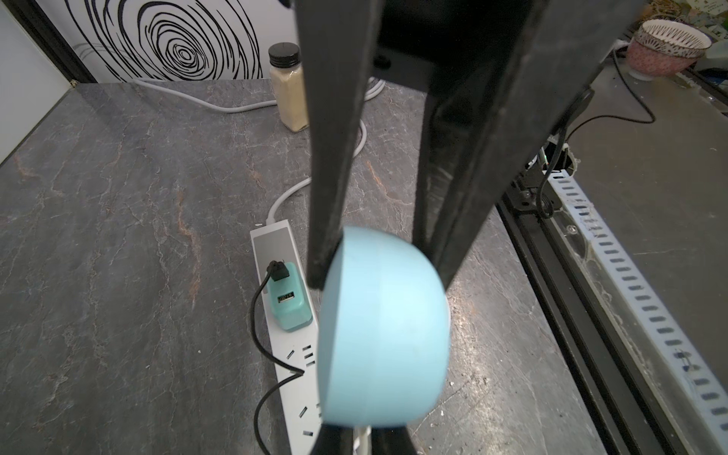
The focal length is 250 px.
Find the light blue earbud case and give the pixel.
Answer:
(386,327)

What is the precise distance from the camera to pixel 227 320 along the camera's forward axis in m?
0.27

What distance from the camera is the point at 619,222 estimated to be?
1.117 feet

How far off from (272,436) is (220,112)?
18.06 inches

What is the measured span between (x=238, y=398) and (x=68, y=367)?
0.546ft

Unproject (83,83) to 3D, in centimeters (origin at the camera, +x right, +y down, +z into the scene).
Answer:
(-55.3, -27.4, 50.6)

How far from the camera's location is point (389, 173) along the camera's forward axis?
0.38 meters

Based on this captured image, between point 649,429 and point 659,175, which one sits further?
point 659,175

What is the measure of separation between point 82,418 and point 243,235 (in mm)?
199

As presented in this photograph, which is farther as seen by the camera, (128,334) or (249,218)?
(249,218)

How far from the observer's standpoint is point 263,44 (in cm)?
51.5

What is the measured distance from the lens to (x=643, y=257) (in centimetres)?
31.4

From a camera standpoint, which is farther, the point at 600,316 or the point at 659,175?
the point at 659,175

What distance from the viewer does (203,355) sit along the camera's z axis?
24.7 centimetres

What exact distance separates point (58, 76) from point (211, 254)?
0.53 m

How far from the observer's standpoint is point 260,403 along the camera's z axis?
226 millimetres

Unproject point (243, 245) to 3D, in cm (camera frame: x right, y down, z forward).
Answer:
(-14.4, 1.7, 31.1)

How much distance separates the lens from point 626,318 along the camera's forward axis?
0.27 meters
